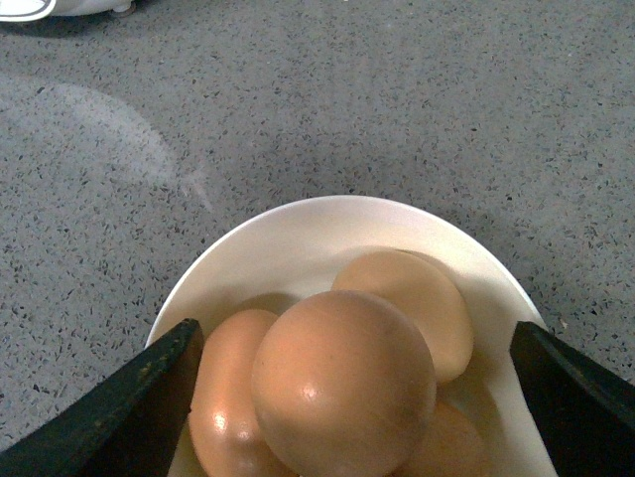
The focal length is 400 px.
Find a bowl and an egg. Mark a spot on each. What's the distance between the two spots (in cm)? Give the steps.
Bowl: pixel (283, 257), depth ~ 14.2 cm
Egg: pixel (344, 385), depth ~ 7.6 cm
Difference in the image plane ~ 2.8 cm
Depth difference = 14.2 - 7.6 = 6.6 cm
Straight-line distance = sqrt(difference in the image plane**2 + depth difference**2) = sqrt(2.8**2 + 6.6**2) = 7.2 cm
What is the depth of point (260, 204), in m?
0.192
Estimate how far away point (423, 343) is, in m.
0.088
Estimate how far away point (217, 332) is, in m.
0.128
